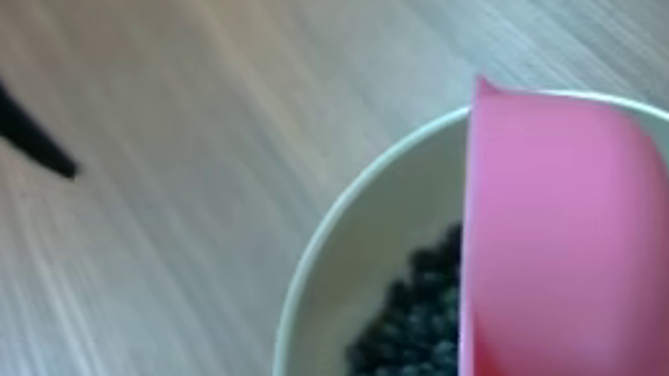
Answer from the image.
(1) Estimate the camera's range to the spot at column 335, row 158. Answer in a sentence.
Solution: The depth is 427 mm.
(2) From where this photo was taken, how far away is the spot at column 27, row 27? Tell me briefly.
Solution: Estimated at 579 mm.
(3) Where along the depth axis is the spot at column 55, row 297, counting from the camera? Answer in a sentence.
Solution: It's about 478 mm away.
(4) Depth reading at the spot at column 629, row 158? Tell me briefly.
Solution: Estimated at 128 mm.
(5) camera to the spot at column 423, row 19 distance pls
Answer in a sentence.
Solution: It's about 435 mm away.
